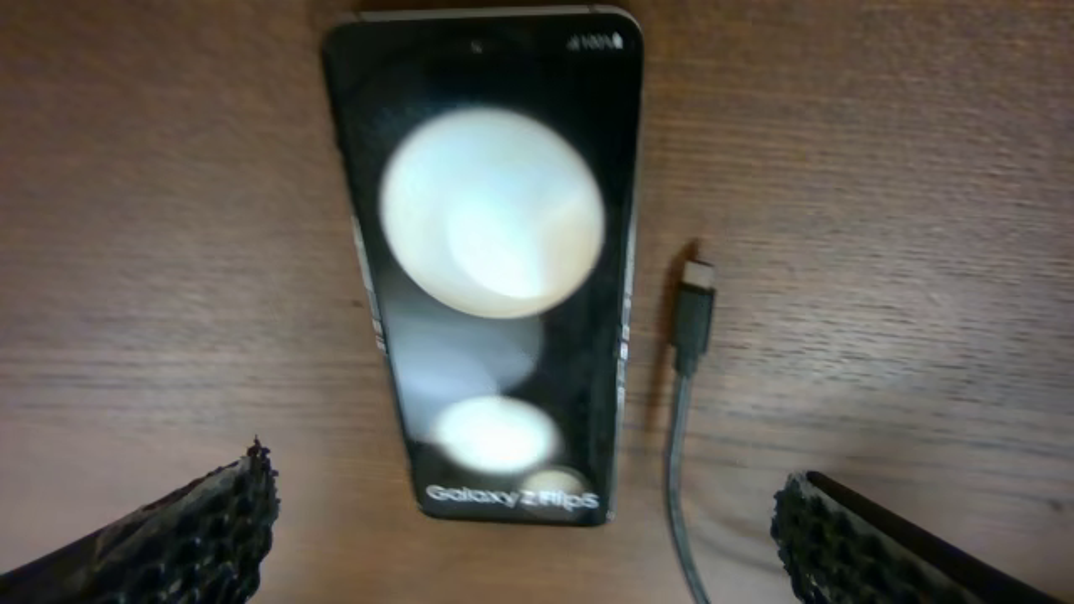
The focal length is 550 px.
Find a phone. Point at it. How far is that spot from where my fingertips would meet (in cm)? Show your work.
Where the fingertips would meet: pixel (531, 496), depth ≈ 9.5 cm
Phone: pixel (487, 98), depth ≈ 12.0 cm
Forward = object depth - fingertip depth = 12.0 - 9.5 = 2.5 cm
Right of the fingertips ≈ -1.0 cm
Down from the fingertips ≈ -7.9 cm
Total distance = sqrt(forward^2 + right^2 + down^2) = sqrt(2.5^2 + (-1.0)^2 + (-7.9)^2) = 8.3 cm
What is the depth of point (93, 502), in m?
0.226
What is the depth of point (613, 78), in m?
0.117
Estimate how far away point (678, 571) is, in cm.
21.7
